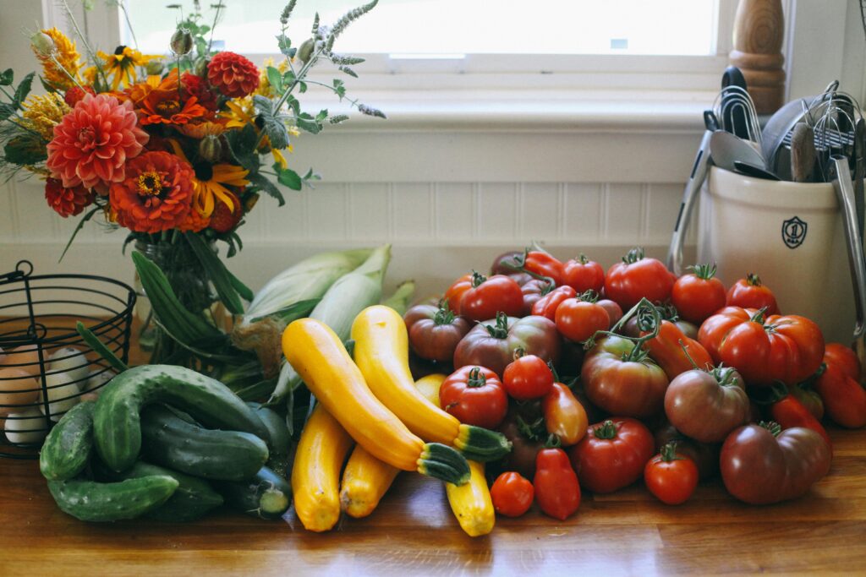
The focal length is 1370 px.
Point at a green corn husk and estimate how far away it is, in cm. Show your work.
Position in the image: (342, 309)
Opposite edges: (269, 404), (389, 245)
Apparent size = sqrt((389 - 269)^2 + (404 - 245)^2) = 199 px
True size: about 21.2 cm
Depth = focal length * true size / apparent size = 1370 * 21.2 / 199 = 145.9 cm
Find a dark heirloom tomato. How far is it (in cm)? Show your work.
Position in the image: (764, 345)
Opposite edges: (698, 332), (823, 357)
Apparent size = sqrt((823 - 698)^2 + (357 - 332)^2) = 127 px
True size: about 12.0 cm
Depth = focal length * true size / apparent size = 1370 * 12.0 / 127 = 129.4 cm
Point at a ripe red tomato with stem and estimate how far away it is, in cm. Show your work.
Position in the image: (474, 396)
Opposite edges: (442, 381), (505, 412)
Apparent size = sqrt((505 - 442)^2 + (412 - 381)^2) = 70 px
True size: about 6.4 cm
Depth = focal length * true size / apparent size = 1370 * 6.4 / 70 = 125.3 cm
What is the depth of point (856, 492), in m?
1.233
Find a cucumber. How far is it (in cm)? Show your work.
Position in the image: (172, 393)
Opposite edges: (94, 419), (239, 398)
Apparent size = sqrt((239 - 94)^2 + (419 - 398)^2) = 147 px
True size: about 12.9 cm
Depth = focal length * true size / apparent size = 1370 * 12.9 / 147 = 120.2 cm
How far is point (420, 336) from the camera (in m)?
1.364
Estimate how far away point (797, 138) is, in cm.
137.7
